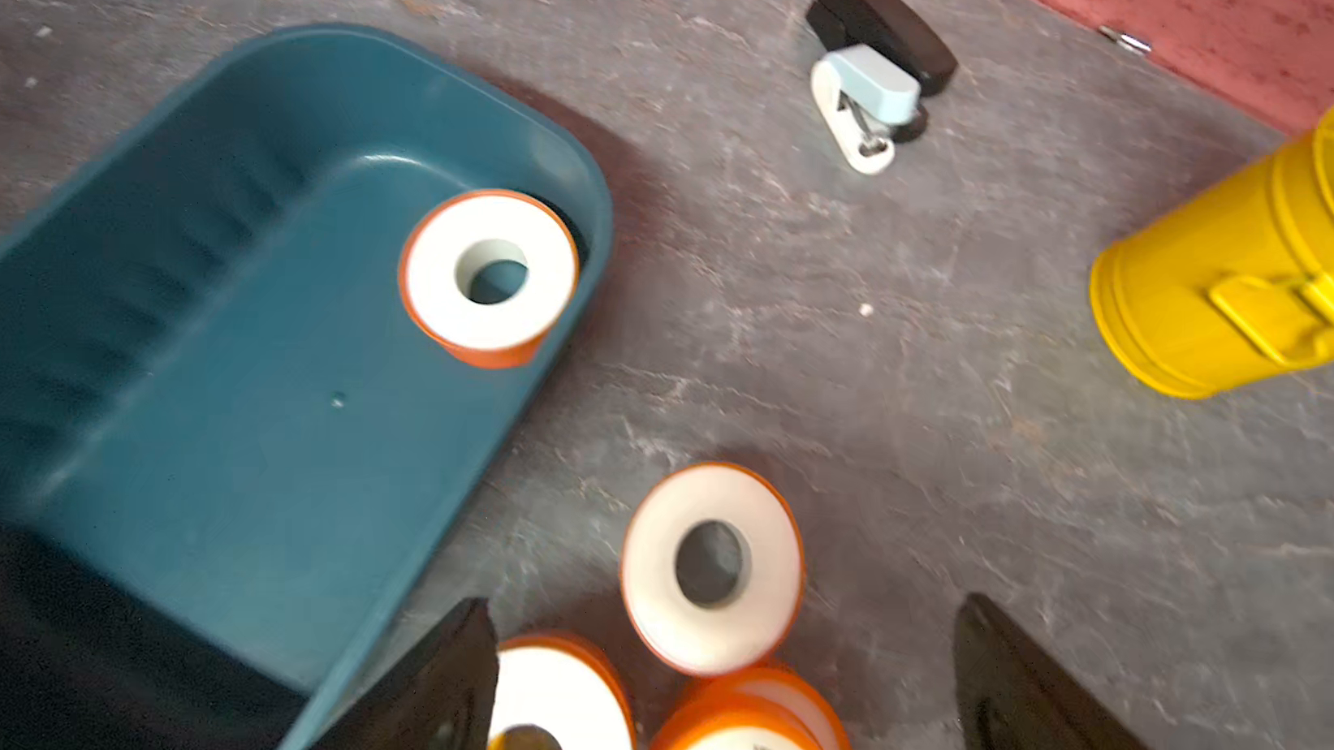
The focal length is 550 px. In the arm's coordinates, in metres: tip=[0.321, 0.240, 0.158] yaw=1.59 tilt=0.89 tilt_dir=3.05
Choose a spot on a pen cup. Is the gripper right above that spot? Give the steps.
Pen cup: pixel (1239, 266)
Where the gripper would land: (675, 604)
Error right in the picture ≈ 0.236 m
Error up in the picture ≈ 0.124 m
Picture right, in the arm's axes = (cos(yaw), sin(yaw)) = (cos(1.59), sin(1.59)) = (-0.019, 1.000)
Picture up, in the arm's axes = (-sin(yaw), cos(yaw)) = (-1.000, -0.019)
Move = error right × picture right + error up × picture up = 0.236 × (-0.019, 1.000) + 0.124 × (-1.000, -0.019) = (-0.128, 0.234) m
Goal = tip + move = (0.321, 0.240) + (-0.128, 0.234) = (0.193, 0.474) m
Length of the move = √((-0.128)² + 0.234²) = 0.267 m
Lined up (within 0.02 m)? 0.267 ≥ 0.02, so no
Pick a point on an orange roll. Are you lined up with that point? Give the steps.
Orange roll: pixel (711, 568)
Where the gripper would land: (675, 604)
Error right in the picture ≈ 0.017 m
Error up in the picture ≈ 0.013 m
Picture right, in the arm's axes = (cos(yaw), sin(yaw)) = (cos(1.59), sin(1.59)) = (-0.019, 1.000)
Picture up, in the arm's axes = (-sin(yaw), cos(yaw)) = (-1.000, -0.019)
Move = error right × picture right + error up × picture up = 0.017 × (-0.019, 1.000) + 0.013 × (-1.000, -0.019) = (-0.013, 0.017) m
Goal = tip + move = (0.321, 0.240) + (-0.013, 0.017) = (0.308, 0.257) m
Length of the move = √((-0.013)² + 0.017²) = 0.021 m
Lined up (within 0.02 m)? 0.021 ≥ 0.02, so no
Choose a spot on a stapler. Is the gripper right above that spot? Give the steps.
Stapler: pixel (875, 63)
Where the gripper would land: (675, 604)
Error right in the picture ≈ 0.098 m
Error up in the picture ≈ 0.245 m
Picture right, in the arm's axes = (cos(yaw), sin(yaw)) = (cos(1.59), sin(1.59)) = (-0.019, 1.000)
Picture up, in the arm's axes = (-sin(yaw), cos(yaw)) = (-1.000, -0.019)
Move = error right × picture right + error up × picture up = 0.098 × (-0.019, 1.000) + 0.245 × (-1.000, -0.019) = (-0.247, 0.093) m
Goal = tip + move = (0.321, 0.240) + (-0.247, 0.093) = (0.074, 0.333) m
Length of the move = √((-0.247)² + 0.093²) = 0.264 m
Lined up (within 0.02 m)? 0.264 ≥ 0.02, so no
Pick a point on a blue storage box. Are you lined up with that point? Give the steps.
Blue storage box: pixel (200, 434)
Where the gripper would land: (675, 604)
Error right in the picture ≈ -0.189 m
Error up in the picture ≈ 0.056 m
Picture right, in the arm's axes = (cos(yaw), sin(yaw)) = (cos(1.59), sin(1.59)) = (-0.019, 1.000)
Picture up, in the arm's axes = (-sin(yaw), cos(yaw)) = (-1.000, -0.019)
Move = error right × picture right + error up × picture up = -0.189 × (-0.019, 1.000) + 0.056 × (-1.000, -0.019) = (-0.052, -0.190) m
Goal = tip + move = (0.321, 0.240) + (-0.052, -0.190) = (0.269, 0.050) m
Length of the move = √((-0.052)² + (-0.190)²) = 0.197 m
Lined up (within 0.02 m)? 0.197 ≥ 0.02, so no
